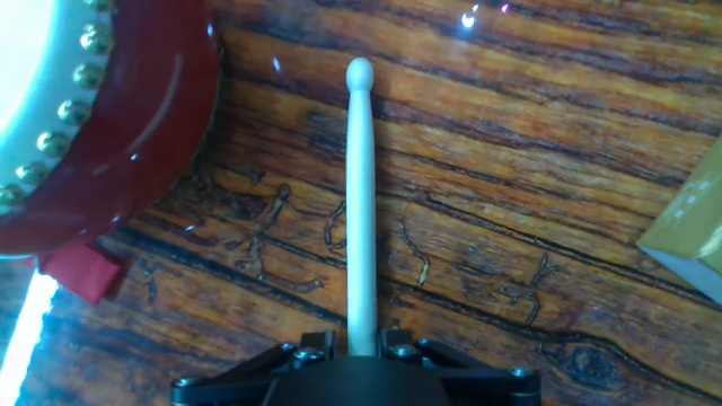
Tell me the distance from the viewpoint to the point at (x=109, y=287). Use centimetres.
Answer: Its depth is about 28.3 cm.
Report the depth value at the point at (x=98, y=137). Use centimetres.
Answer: 19.1 cm.
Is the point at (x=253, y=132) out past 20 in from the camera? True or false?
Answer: false
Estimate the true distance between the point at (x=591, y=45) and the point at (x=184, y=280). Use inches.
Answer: That's roughly 9.6 in.
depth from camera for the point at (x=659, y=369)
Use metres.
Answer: The camera is 0.247 m from the point at (x=659, y=369).
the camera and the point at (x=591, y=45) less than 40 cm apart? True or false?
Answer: true
